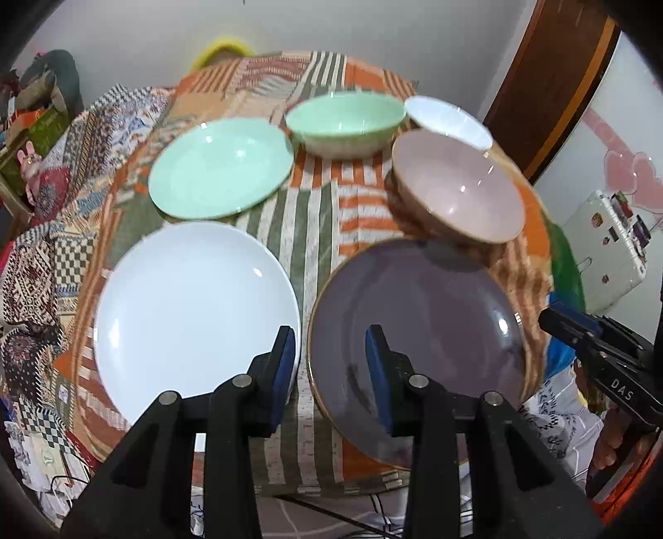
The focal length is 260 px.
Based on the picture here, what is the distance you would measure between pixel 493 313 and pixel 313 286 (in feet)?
0.537

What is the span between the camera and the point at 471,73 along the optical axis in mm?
1366

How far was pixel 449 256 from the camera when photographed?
0.214m

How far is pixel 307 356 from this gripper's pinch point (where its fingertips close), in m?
0.042

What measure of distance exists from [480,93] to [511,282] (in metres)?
2.350

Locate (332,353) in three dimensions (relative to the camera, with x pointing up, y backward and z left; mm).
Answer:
(-58, -166, 0)

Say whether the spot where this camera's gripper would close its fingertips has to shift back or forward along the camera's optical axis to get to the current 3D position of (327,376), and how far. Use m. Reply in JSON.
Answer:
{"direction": "forward", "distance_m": 0.026}

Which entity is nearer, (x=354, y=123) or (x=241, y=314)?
(x=241, y=314)

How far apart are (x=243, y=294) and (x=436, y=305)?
0.520 ft

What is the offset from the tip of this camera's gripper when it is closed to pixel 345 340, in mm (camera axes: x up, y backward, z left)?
(-16, -43, -10)

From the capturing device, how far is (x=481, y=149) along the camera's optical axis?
0.899ft

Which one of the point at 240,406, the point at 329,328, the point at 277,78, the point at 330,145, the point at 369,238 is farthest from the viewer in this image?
the point at 277,78

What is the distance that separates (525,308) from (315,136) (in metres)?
0.287

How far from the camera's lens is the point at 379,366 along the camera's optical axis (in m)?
0.088

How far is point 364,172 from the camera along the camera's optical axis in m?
0.260

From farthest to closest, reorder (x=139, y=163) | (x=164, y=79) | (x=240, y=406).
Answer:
(x=164, y=79)
(x=139, y=163)
(x=240, y=406)

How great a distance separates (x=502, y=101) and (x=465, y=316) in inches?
92.19

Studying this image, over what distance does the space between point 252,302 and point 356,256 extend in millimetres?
91

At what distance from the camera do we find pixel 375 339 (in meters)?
0.106

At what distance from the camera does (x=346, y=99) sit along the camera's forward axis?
0.301m

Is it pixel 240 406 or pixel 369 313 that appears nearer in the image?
pixel 240 406

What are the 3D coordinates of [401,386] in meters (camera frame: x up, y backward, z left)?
(-0.040, -0.077, -0.023)

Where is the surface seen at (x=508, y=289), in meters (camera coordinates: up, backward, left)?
(-0.023, -0.225, -0.188)

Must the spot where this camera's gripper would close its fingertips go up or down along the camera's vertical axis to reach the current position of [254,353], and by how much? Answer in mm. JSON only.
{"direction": "down", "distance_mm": 31}

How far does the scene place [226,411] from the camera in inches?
2.42

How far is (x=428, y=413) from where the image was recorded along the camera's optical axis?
0.061 meters

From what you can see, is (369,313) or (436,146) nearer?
(369,313)
